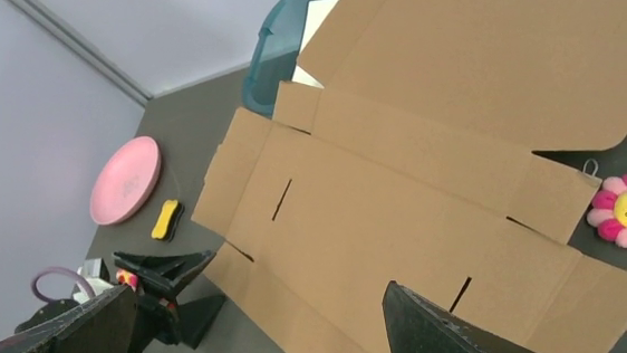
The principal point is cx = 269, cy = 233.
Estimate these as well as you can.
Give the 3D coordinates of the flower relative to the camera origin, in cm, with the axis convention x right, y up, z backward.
28.6, 1.7, -36.5
